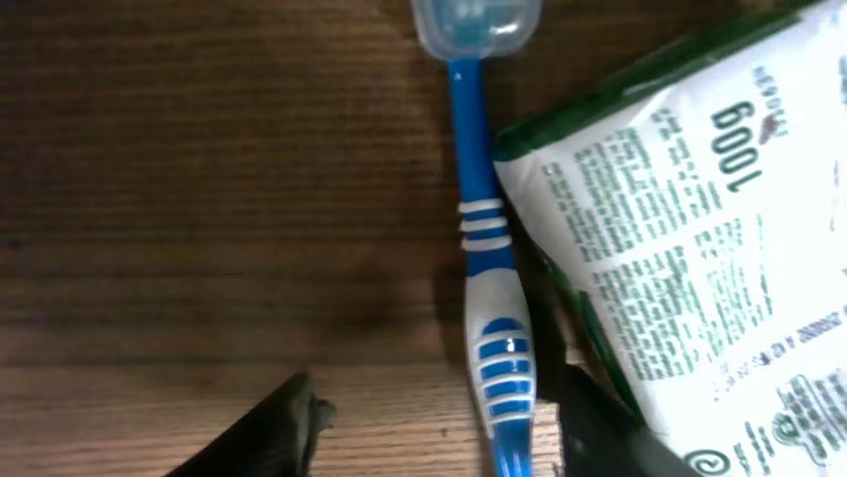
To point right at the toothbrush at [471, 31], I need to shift 0.009 m to the right and 0.073 m up.
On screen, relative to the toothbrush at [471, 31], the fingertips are lower.
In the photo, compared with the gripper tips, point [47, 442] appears lower.
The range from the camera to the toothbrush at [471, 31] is 0.076 m.
